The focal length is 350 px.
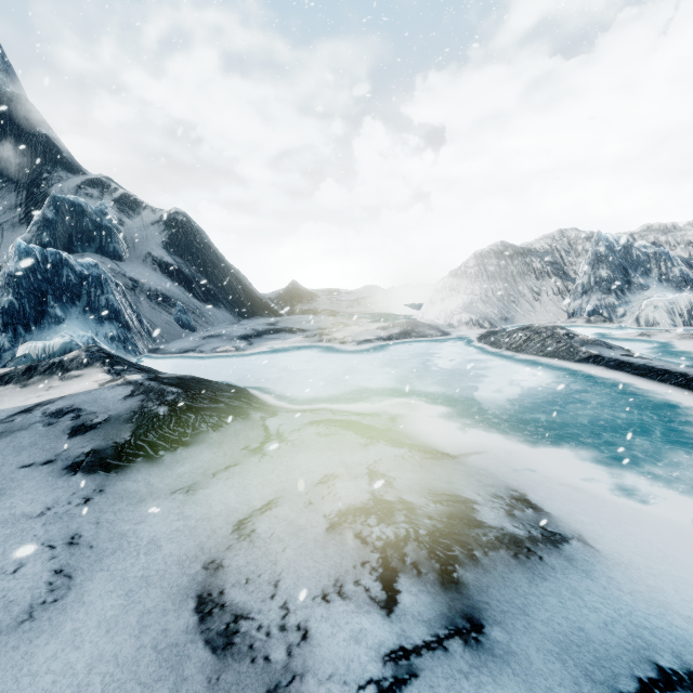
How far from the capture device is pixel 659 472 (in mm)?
5117

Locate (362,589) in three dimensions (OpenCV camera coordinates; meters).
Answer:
(0.12, 1.93, 2.76)

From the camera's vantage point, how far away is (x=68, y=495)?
4.70m

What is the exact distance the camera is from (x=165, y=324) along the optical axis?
73.4 feet

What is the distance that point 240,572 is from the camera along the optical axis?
10.3 ft

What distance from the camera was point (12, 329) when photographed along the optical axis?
15.2 meters

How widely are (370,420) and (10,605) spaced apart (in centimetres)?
528

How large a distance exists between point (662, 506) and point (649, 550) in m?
1.19

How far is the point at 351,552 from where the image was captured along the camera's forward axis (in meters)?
3.14

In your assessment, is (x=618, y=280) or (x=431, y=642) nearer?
(x=431, y=642)

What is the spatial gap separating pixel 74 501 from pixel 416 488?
4.47 m

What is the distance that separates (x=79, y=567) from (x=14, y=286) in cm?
1891

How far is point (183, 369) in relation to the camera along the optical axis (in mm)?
14922

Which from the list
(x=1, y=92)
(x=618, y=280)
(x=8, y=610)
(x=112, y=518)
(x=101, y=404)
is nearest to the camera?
(x=8, y=610)

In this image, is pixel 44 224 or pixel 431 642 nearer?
pixel 431 642

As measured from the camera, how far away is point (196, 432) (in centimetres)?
649

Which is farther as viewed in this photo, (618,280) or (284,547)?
(618,280)

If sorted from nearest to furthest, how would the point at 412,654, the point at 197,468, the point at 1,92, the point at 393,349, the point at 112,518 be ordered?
the point at 412,654 → the point at 112,518 → the point at 197,468 → the point at 393,349 → the point at 1,92

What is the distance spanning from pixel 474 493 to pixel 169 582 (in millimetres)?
3433

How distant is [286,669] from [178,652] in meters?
0.90

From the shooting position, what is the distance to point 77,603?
9.98 ft

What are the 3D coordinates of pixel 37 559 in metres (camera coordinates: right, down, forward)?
(-3.16, 2.18, 3.54)

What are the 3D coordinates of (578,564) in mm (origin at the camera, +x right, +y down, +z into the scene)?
(2189, 2056, 3266)
